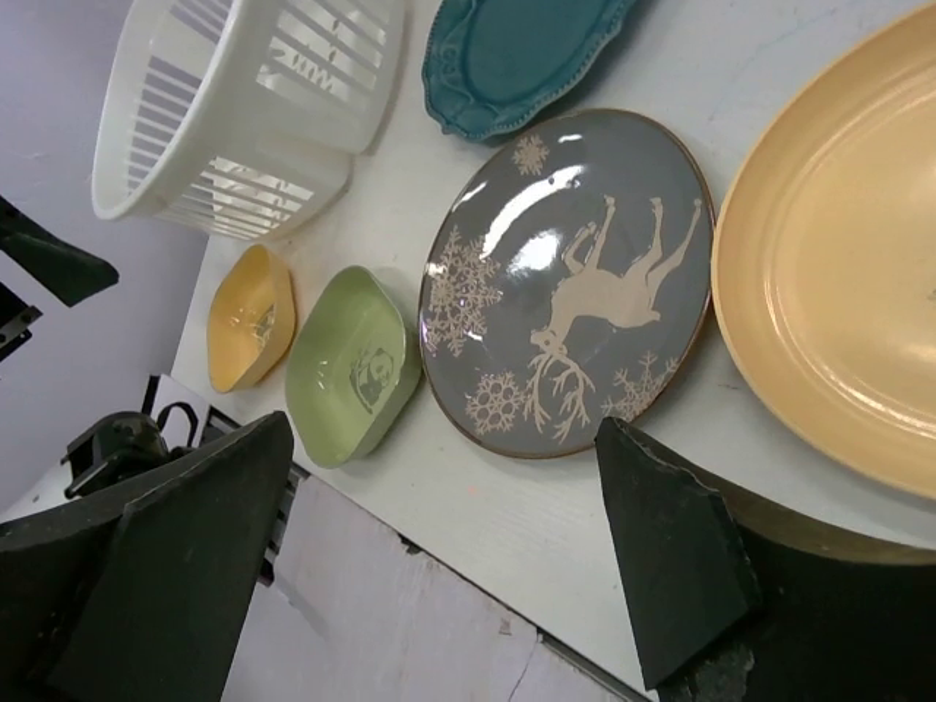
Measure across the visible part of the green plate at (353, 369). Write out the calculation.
Real size ≈ 13.4 cm
Edge pixels: (302, 440), (393, 304)
Size in pixels = √((393 - 302)² + (440 - 304)²) = 164 px
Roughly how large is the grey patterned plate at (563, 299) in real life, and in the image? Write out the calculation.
Real size ≈ 20.8 cm
Edge pixels: (485, 447), (649, 120)
Size in pixels = √((649 - 485)² + (447 - 120)²) = 366 px
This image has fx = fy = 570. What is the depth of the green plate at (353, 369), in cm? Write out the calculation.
Depth = focal length × real size / size in pixels = 570 × 13.4 / 164 = 46.6 cm
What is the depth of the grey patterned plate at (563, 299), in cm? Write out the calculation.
Depth = focal length × real size / size in pixels = 570 × 20.8 / 366 = 32.4 cm
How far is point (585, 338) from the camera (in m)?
0.330
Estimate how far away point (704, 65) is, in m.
0.319
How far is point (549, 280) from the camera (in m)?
0.360
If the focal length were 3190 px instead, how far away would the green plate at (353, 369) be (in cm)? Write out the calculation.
Depth = focal length × real size / size in pixels = 3190 × 13.4 / 164 = 260.6 cm
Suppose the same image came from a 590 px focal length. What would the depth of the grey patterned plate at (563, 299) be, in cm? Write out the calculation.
Depth = focal length × real size / size in pixels = 590 × 20.8 / 366 = 33.5 cm
